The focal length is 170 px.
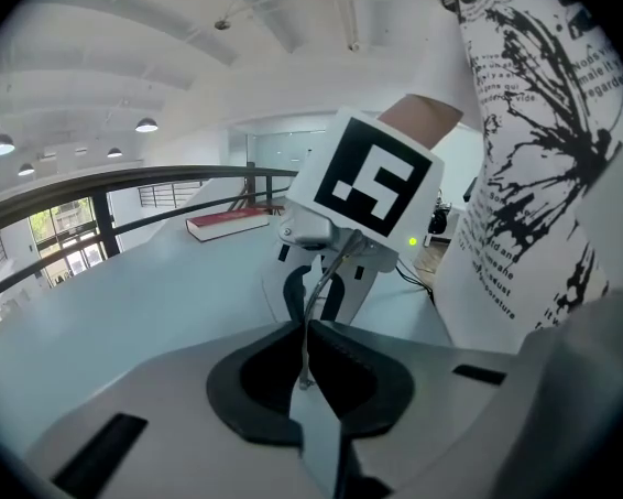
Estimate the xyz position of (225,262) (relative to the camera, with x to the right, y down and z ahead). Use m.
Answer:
(-0.204, 0.033, 0.364)

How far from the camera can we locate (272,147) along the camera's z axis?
4723 mm

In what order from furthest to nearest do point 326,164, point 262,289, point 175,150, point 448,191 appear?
1. point 175,150
2. point 448,191
3. point 262,289
4. point 326,164

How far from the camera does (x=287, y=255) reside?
137 millimetres

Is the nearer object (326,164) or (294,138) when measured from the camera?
(326,164)

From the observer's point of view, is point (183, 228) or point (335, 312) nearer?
point (335, 312)

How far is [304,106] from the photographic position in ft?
8.552

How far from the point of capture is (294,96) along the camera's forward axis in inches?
100.71

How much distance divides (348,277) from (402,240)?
61 millimetres

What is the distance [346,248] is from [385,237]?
0.108 feet

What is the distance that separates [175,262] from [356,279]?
1.401ft

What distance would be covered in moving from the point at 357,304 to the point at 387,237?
0.252ft

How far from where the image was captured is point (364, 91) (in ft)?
7.308

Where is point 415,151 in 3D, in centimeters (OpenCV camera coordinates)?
(5.7, -5.2, 7.3)

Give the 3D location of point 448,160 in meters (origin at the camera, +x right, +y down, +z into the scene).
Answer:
(2.567, -1.619, 2.349)

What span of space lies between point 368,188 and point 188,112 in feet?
19.518

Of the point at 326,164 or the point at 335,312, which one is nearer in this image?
the point at 326,164

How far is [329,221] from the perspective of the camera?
99 mm

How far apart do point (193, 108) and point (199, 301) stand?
5719 mm

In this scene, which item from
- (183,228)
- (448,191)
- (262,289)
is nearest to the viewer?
(262,289)

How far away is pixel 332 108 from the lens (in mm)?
2505

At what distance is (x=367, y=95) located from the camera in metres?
2.241

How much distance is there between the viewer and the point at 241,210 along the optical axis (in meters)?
0.657
